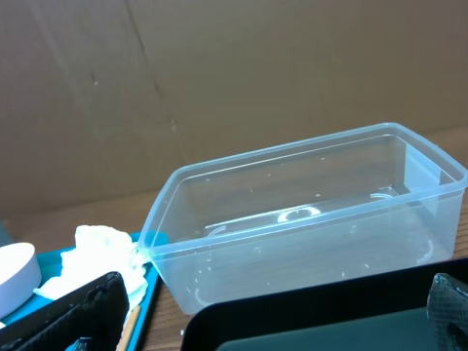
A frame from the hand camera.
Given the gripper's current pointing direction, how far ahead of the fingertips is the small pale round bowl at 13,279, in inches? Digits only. 8.3
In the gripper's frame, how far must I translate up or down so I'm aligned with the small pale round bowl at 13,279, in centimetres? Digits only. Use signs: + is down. 19.5
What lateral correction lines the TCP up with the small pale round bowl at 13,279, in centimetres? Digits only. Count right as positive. -31.1
